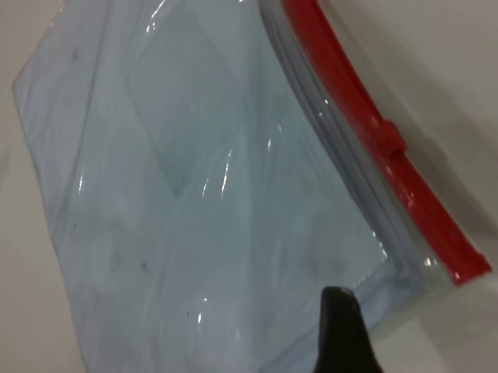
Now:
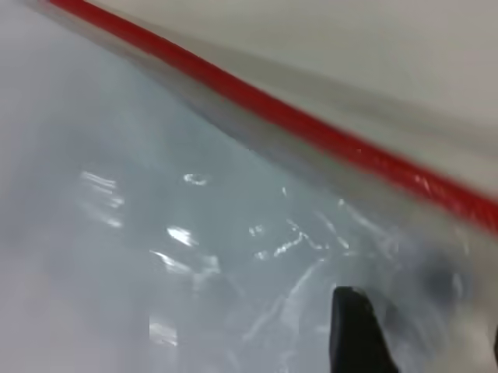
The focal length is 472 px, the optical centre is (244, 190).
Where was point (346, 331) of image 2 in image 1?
on the gripper
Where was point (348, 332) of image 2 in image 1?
on the gripper
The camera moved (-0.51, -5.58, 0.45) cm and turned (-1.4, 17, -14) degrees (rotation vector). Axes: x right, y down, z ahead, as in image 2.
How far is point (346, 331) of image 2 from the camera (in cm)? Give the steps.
Same point in image 1: it moves with the camera, so can't triangulate
Depth ≈ 10.1 cm
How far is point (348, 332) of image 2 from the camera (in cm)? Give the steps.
Same point in image 1: it moves with the camera, so can't triangulate
Depth ≈ 10.0 cm
